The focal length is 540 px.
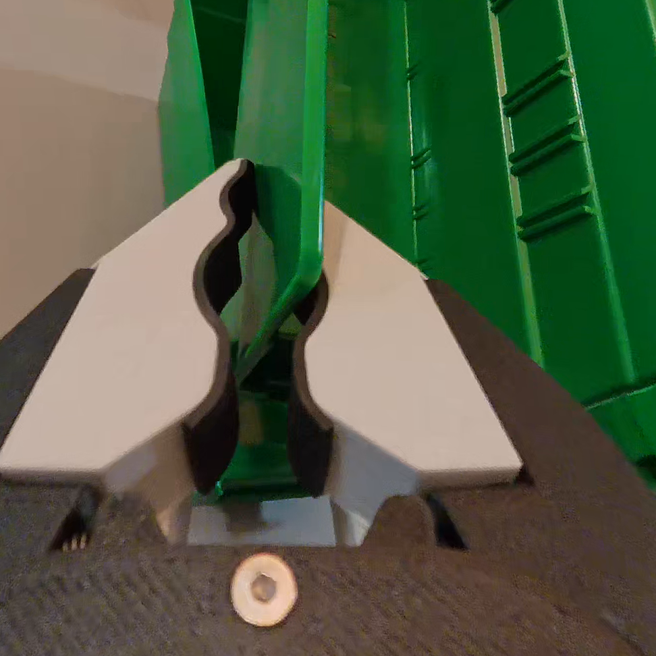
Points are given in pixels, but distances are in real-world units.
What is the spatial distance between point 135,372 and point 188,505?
0.644 ft

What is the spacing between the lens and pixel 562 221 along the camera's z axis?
0.540 feet

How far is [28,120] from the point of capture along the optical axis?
0.306 metres

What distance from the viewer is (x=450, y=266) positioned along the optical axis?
201mm

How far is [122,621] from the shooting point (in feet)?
0.173

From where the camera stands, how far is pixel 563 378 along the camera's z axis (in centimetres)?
16.4

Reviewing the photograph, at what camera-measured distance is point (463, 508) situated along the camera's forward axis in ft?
0.224

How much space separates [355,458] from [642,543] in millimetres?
31

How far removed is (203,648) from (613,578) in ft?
0.134

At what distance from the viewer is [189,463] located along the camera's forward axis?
2.86 inches

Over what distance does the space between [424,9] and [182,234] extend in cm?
18.9

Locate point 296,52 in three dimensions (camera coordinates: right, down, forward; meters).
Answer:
(-0.007, -0.058, 0.104)

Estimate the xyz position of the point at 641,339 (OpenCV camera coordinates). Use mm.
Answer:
(76, 0, 146)

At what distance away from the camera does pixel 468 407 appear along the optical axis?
7.8 cm

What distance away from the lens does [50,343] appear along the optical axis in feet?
0.259

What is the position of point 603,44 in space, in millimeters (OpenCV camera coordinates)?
(82, -86, 159)
